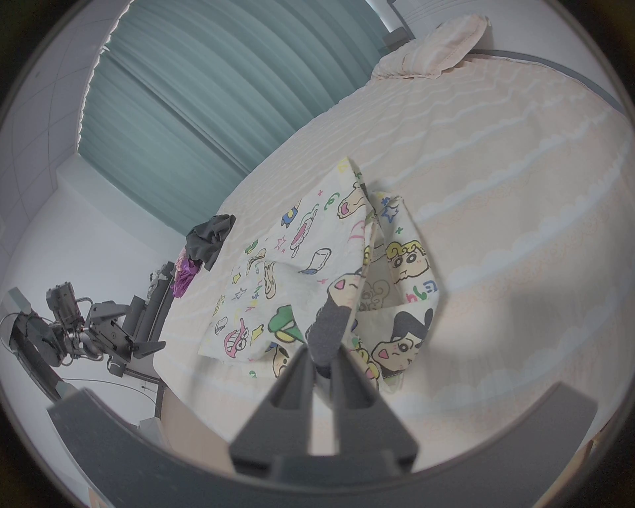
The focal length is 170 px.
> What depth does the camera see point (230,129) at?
~120.5 centimeters
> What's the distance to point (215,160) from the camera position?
~141.6 centimeters
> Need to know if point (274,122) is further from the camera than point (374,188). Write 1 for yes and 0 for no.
1
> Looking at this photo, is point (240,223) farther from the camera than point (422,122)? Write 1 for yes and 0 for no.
1
